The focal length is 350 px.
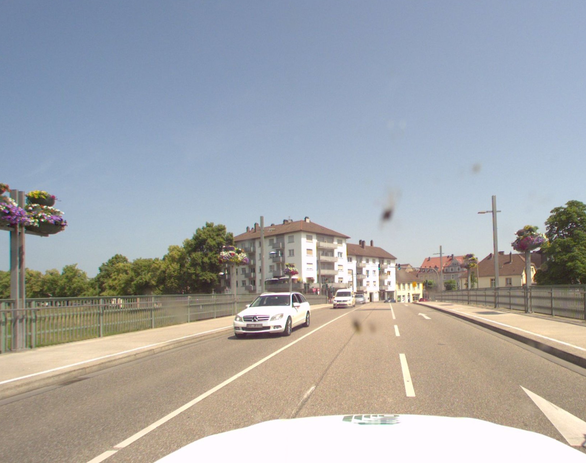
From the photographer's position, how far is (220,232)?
81.1 meters

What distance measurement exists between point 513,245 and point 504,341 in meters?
9.81

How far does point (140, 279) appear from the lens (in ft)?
285

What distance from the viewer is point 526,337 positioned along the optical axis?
7754 mm

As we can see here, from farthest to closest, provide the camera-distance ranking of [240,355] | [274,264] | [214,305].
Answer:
[274,264], [214,305], [240,355]

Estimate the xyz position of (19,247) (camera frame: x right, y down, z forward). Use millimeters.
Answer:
(-6665, 517, 10463)

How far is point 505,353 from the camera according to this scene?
6.61 meters

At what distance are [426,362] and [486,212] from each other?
17399mm

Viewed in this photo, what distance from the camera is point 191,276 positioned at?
7672 centimetres

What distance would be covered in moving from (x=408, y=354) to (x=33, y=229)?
33.1 feet

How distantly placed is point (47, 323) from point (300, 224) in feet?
219

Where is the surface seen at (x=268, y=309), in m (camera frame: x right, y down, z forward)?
(-0.75, 2.61, 12.00)

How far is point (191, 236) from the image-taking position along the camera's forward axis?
79.7 metres

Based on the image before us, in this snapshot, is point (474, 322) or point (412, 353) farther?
point (474, 322)

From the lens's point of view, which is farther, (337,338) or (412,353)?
(337,338)

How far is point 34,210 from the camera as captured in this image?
11.0m

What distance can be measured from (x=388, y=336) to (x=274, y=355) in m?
3.77

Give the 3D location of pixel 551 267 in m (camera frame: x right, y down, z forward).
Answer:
(33.70, 4.23, 39.92)

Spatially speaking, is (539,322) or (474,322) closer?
(539,322)

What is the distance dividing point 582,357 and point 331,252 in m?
71.6

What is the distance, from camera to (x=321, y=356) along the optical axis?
7.32 metres

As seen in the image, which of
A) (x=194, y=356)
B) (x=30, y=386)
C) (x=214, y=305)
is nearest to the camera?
(x=30, y=386)

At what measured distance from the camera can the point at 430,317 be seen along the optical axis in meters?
16.0
